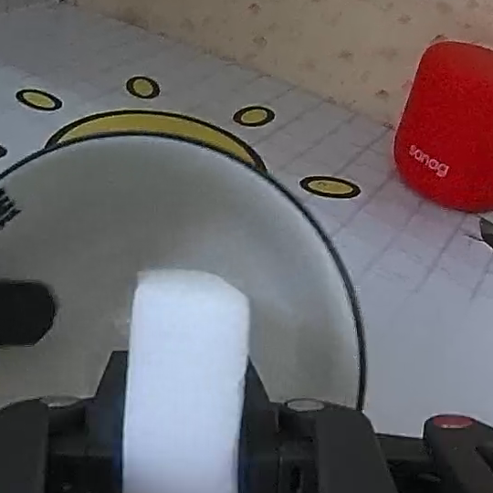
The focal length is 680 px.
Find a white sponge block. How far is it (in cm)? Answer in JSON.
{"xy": [188, 320], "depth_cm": 9.7}
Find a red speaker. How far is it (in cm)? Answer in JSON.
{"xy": [477, 107], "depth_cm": 33.4}
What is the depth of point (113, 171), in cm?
17.3
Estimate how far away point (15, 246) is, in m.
0.179
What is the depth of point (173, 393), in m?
0.095
